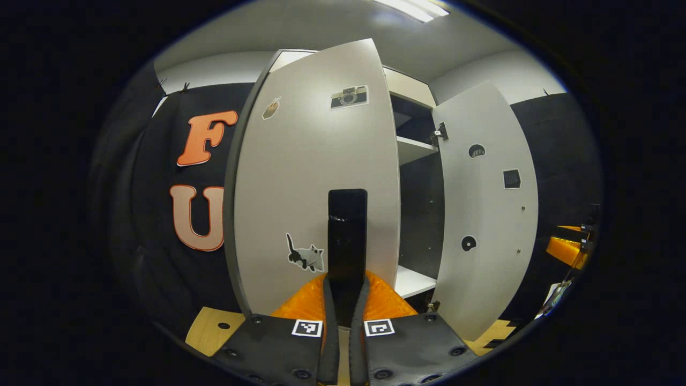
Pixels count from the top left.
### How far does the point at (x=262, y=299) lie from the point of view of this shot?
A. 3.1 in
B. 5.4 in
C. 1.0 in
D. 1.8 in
B

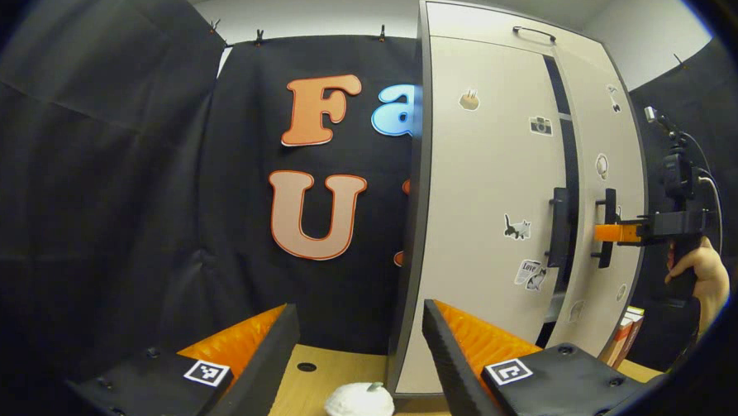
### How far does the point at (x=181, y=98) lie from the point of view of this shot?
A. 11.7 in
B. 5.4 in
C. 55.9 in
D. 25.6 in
D

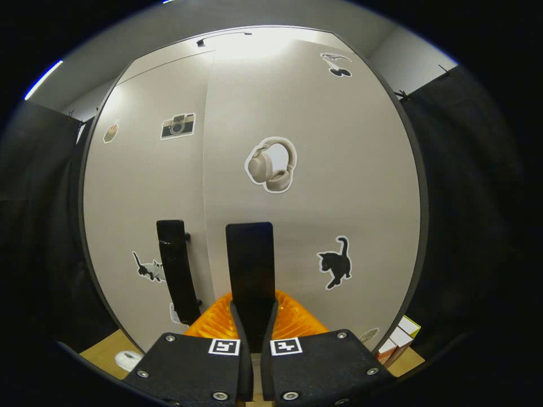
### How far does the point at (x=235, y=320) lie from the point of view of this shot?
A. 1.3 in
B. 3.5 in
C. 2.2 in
B

